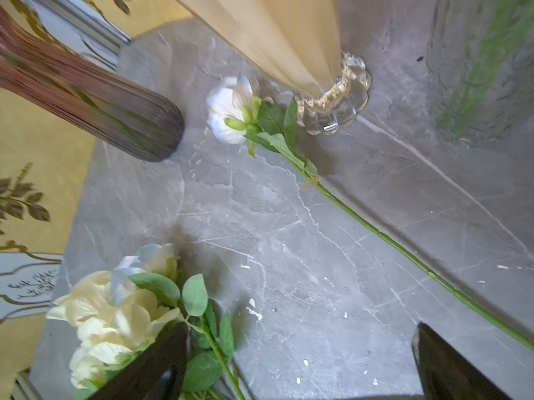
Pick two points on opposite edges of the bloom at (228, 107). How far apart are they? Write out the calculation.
True size: about 4.7 cm
Endpoints: (206, 102), (244, 111)
Apparent size = sqrt((244 - 206)^2 + (111 - 102)^2) = 39 px
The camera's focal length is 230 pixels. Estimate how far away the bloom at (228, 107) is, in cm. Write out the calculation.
Distance from the camera = focal length * true size / apparent size = 230 * 4.7 / 39 = 27.7 cm
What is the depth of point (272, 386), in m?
0.233
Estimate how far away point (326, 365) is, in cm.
21.3
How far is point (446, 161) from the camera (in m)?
0.199
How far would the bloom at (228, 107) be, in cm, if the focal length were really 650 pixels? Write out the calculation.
Distance from the camera = focal length * true size / apparent size = 650 * 4.7 / 39 = 78.3 cm
